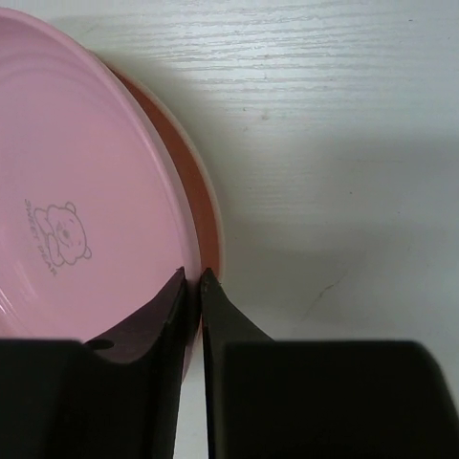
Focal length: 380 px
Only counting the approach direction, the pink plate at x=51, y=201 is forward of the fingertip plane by 5.9 centimeters.
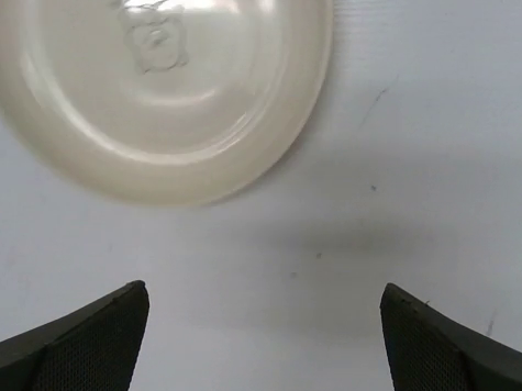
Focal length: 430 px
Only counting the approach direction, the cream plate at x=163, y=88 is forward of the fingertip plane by 15.7 centimeters.
